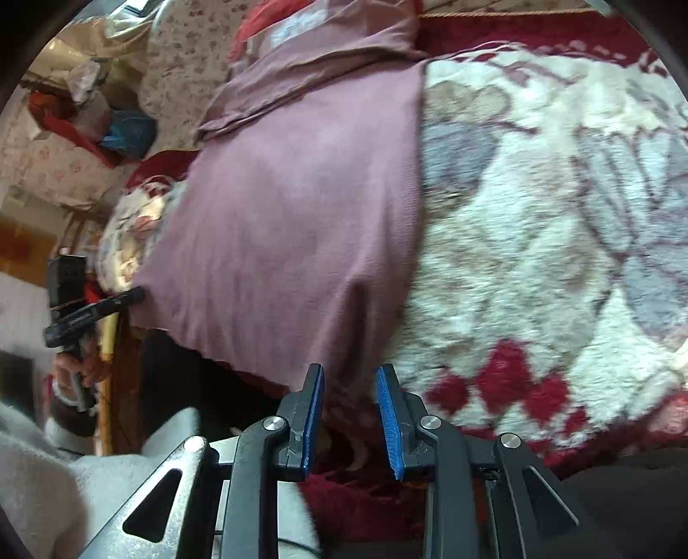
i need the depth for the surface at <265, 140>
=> About 24.9 cm
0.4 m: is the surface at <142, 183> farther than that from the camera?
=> Yep
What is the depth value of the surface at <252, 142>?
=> About 26.4 cm
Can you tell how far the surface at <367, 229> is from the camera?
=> About 14.4 cm
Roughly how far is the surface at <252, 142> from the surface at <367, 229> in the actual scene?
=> About 23.2 cm
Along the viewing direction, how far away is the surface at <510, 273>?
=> About 10.4 cm
